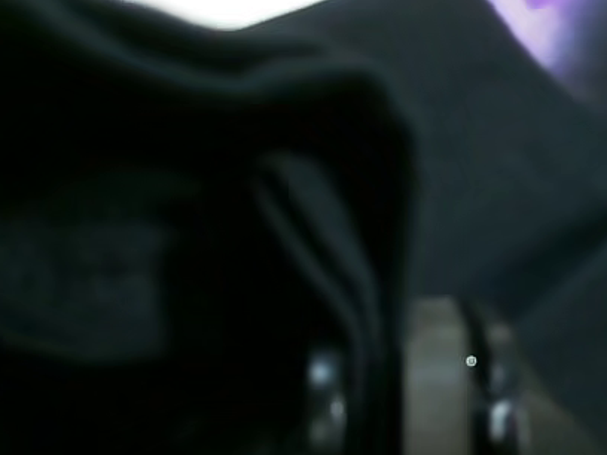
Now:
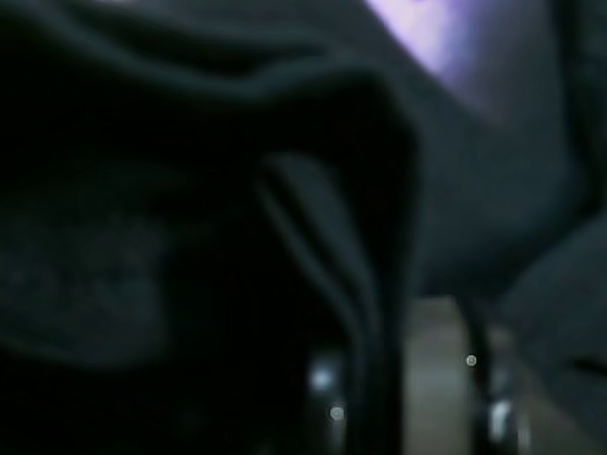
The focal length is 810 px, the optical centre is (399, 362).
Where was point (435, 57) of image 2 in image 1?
[547, 55]
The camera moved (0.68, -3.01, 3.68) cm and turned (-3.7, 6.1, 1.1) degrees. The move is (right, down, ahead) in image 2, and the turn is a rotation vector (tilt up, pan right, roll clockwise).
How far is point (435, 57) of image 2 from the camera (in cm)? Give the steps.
Same point in image 1: (547, 55)
Lens distortion: small
Corrected for the turn = (547, 55) rotated by (3.7, -6.1, -1.1) degrees = (456, -4)
Shift in y = -4 - 57 = -61 px
Pixels from centre = -4 - 362 = -366 px
Depth = (focal length * move down - pixels from centre * move ahead) / shift = (810 * (-3.01) - (-366) * 3.68) / (-61) = (-2438.1 - (-1346.88)) / (-61) = -1091.22 / (-61) = 17.9 cm
